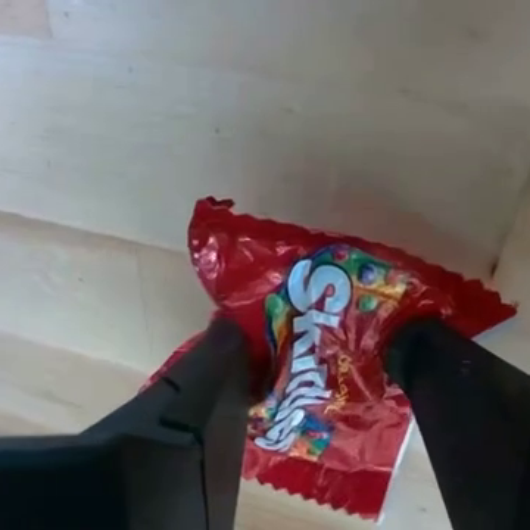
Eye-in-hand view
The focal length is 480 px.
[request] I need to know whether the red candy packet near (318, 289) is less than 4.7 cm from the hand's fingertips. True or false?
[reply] True
